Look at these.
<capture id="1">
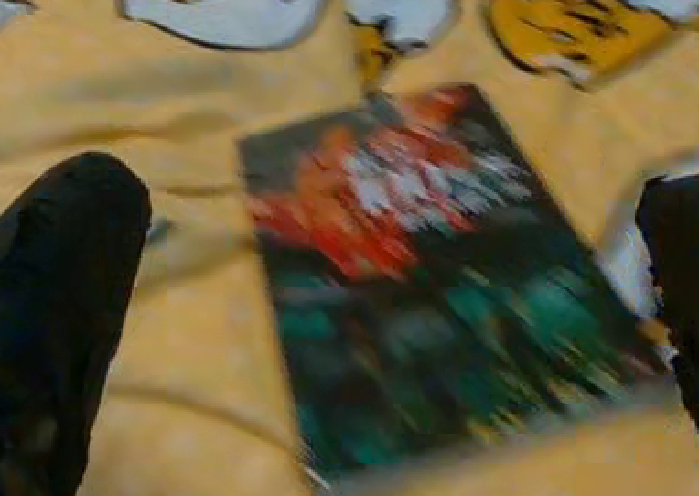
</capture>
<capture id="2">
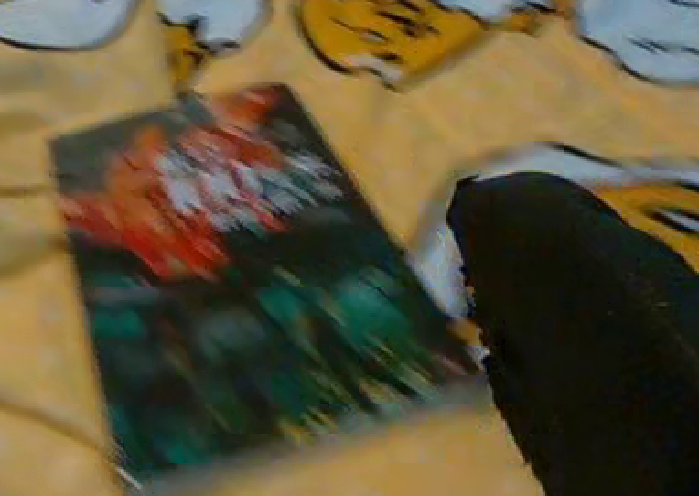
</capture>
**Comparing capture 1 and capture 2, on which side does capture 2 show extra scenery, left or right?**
Right

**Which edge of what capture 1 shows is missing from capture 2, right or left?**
Left

